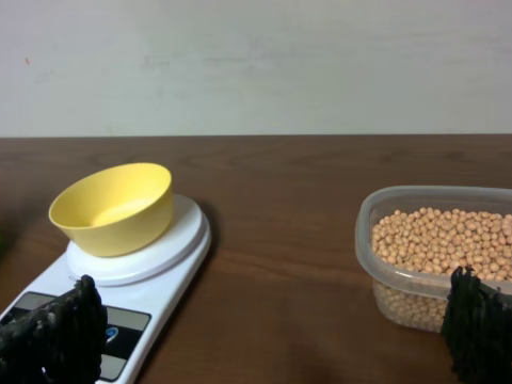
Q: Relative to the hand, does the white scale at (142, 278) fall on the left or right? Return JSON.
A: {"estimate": "left"}
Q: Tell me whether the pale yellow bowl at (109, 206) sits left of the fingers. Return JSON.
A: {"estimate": true}
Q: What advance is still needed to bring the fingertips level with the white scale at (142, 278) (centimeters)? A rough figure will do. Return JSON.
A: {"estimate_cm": 17}
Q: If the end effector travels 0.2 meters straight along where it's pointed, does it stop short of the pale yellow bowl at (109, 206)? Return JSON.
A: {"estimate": true}
